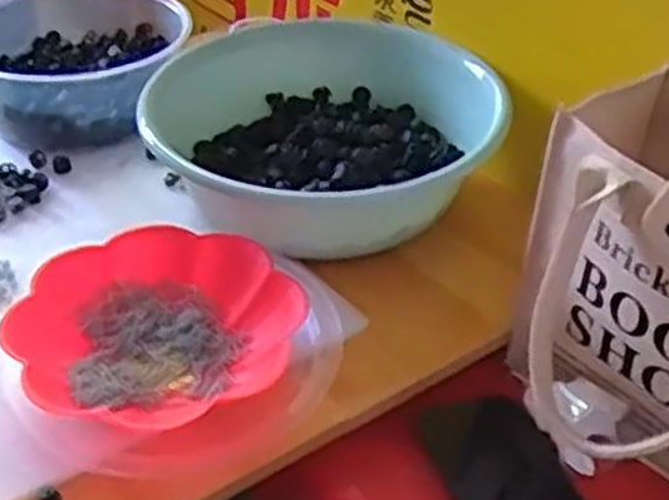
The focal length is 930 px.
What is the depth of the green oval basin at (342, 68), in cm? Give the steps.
Opposite edges: (136, 119), (512, 119)
Actual span ≈ 32.5 cm
Span in pixels = 512 - 136 = 376 px
Distance = focal length × actual span / span in pixels = 930 × 32.5 / 376 = 80.4 cm
